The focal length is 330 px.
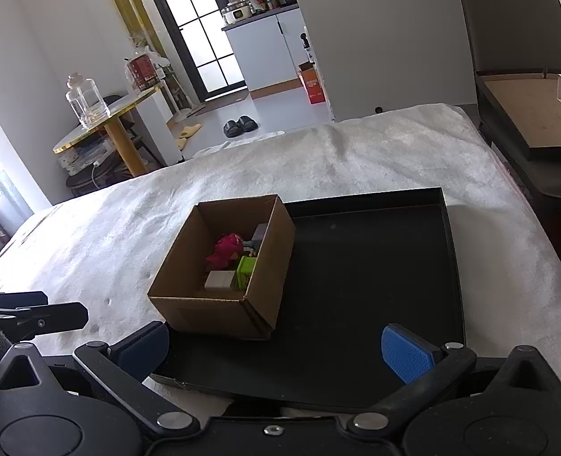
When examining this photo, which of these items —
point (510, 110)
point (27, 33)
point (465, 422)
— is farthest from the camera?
point (27, 33)

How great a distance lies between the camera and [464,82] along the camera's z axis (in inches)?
56.40

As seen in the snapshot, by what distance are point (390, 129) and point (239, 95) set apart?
2.593 meters

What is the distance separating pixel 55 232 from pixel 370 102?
5.116 feet

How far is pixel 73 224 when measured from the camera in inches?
37.65

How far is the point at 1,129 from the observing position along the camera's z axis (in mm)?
1215

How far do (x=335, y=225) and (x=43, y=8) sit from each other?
6.855ft

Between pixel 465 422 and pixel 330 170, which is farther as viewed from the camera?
pixel 330 170

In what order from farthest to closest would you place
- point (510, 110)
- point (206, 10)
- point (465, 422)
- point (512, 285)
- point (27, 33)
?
point (206, 10) > point (27, 33) > point (510, 110) > point (512, 285) > point (465, 422)

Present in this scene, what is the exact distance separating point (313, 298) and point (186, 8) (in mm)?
3299

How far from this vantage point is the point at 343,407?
29.9 centimetres

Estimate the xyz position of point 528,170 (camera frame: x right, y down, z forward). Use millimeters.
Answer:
(467, -115, 494)

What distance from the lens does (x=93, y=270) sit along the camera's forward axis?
68.3 cm

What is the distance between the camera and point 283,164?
0.768 metres

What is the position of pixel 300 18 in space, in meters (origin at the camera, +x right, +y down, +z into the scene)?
(0.163, -1.674, 2.277)

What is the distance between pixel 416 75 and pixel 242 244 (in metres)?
1.464

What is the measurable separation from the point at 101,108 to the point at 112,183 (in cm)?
66.0

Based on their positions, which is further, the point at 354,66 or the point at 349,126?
the point at 354,66

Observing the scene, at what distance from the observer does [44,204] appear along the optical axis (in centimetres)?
152.8

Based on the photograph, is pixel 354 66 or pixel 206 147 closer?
pixel 354 66

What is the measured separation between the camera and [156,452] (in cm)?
4.5

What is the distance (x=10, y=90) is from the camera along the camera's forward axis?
122.9 cm

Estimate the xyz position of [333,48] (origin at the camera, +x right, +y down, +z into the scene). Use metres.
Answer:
(0.261, -0.885, 1.452)
